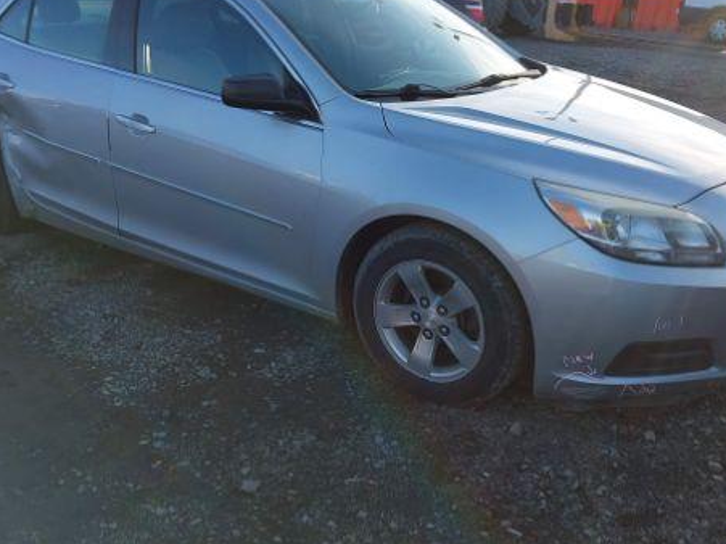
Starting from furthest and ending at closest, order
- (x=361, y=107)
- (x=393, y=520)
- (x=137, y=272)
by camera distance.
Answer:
(x=137, y=272) > (x=361, y=107) > (x=393, y=520)

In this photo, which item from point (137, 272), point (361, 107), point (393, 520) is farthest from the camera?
point (137, 272)

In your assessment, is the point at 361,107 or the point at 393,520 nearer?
the point at 393,520

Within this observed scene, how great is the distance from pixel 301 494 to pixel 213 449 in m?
0.41

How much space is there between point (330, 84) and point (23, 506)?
1.85 metres

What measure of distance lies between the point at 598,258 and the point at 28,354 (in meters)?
2.44

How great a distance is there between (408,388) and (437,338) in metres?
0.26

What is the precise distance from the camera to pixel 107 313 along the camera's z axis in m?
3.94

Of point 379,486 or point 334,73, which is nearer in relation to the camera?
point 379,486

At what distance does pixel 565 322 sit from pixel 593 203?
41 centimetres

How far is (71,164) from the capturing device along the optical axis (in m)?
4.00

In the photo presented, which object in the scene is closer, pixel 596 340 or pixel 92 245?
pixel 596 340

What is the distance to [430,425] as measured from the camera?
3026 mm

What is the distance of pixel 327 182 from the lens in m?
3.08

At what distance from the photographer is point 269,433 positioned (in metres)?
3.00

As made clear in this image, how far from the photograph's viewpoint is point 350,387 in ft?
10.8

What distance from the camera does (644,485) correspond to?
8.93ft

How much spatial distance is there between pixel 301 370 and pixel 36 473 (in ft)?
3.59

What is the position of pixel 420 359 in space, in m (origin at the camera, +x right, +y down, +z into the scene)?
(0.22, 0.33, 3.09)

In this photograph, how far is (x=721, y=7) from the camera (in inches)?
731

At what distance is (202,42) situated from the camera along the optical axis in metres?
3.54

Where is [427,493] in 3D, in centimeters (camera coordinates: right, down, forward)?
(21, 73, 269)

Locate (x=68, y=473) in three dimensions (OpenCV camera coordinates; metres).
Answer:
(-0.99, 0.68, 2.77)
